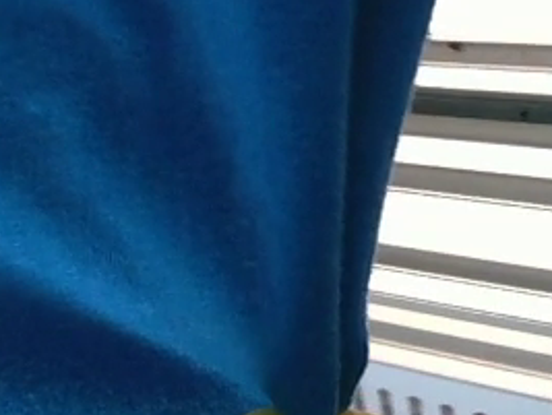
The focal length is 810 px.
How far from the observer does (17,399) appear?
13.4 centimetres

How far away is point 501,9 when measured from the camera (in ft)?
0.59

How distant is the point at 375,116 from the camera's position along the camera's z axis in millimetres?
108

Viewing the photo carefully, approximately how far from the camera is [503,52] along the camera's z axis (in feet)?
0.62

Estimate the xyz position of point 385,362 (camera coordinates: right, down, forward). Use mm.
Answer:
(36, 50, 266)

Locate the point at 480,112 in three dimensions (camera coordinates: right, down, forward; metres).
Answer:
(0.052, -0.024, 0.204)

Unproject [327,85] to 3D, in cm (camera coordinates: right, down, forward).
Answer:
(0.7, -1.6, 10.3)

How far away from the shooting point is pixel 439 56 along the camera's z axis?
0.20m

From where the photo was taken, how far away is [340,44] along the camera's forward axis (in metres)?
0.10

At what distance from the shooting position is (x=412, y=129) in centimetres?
21.3

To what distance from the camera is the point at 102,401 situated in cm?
13.0

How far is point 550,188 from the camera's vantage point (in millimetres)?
201
